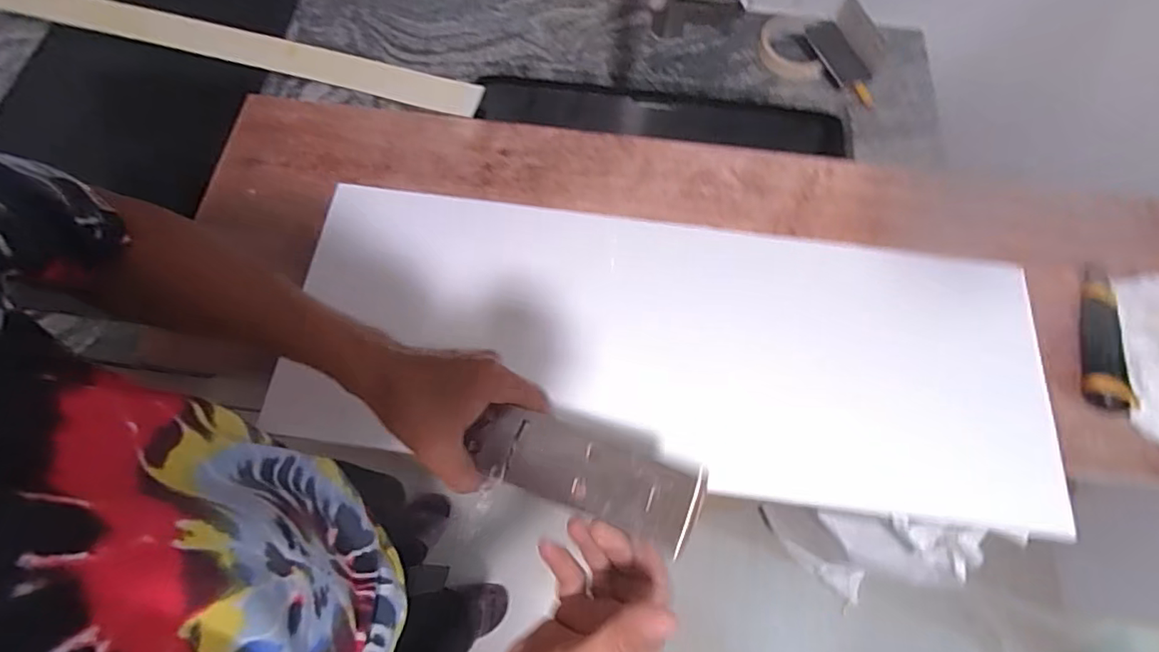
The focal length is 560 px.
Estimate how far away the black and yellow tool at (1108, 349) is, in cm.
55.8
